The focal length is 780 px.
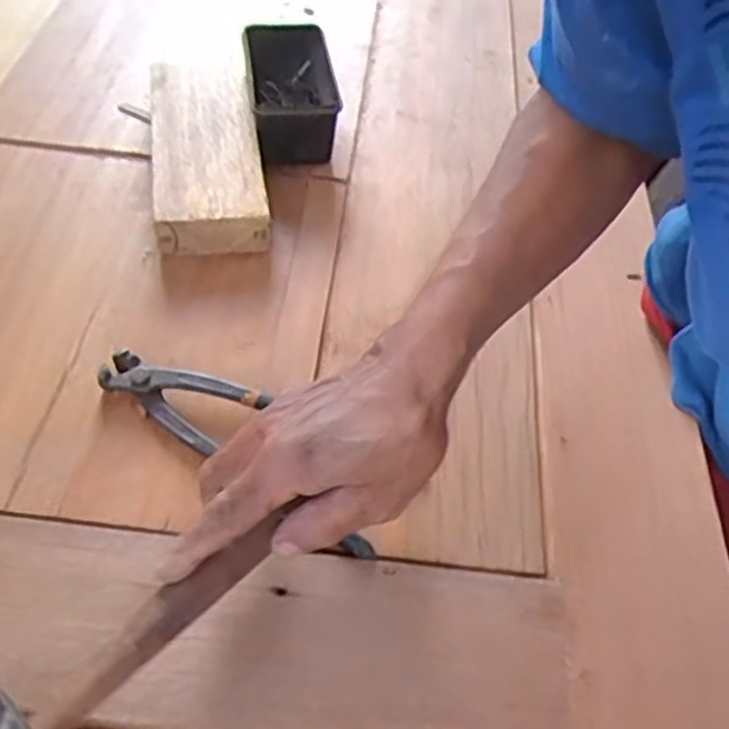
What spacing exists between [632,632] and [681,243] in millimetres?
281

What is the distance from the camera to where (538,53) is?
429mm

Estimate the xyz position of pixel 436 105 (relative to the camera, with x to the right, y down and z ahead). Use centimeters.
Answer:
(7.3, -26.0, 78.2)

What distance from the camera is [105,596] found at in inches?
16.95

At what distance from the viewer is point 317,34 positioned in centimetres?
77.7

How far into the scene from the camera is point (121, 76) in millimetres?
820

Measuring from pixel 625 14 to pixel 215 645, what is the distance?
0.364 meters

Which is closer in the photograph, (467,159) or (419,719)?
(419,719)

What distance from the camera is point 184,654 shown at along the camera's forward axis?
1.366ft

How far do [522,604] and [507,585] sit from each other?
14 mm

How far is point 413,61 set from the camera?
0.846 m

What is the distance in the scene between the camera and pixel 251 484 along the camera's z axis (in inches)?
14.91

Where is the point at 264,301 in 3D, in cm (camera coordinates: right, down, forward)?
(-7.7, -4.9, 60.5)

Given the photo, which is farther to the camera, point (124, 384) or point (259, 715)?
point (124, 384)

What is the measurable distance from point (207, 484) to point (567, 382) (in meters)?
0.283

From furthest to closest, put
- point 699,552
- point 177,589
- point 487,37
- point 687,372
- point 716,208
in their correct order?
point 487,37 → point 687,372 → point 699,552 → point 177,589 → point 716,208

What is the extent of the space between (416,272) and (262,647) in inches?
12.73

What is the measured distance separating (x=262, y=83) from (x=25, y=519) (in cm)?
46.9

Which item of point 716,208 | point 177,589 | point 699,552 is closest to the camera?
point 716,208

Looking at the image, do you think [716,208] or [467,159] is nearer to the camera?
[716,208]

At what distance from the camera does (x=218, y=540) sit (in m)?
0.381

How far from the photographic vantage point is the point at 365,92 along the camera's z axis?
0.821 meters

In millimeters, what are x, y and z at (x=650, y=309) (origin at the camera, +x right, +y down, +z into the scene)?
(224, -43, 608)
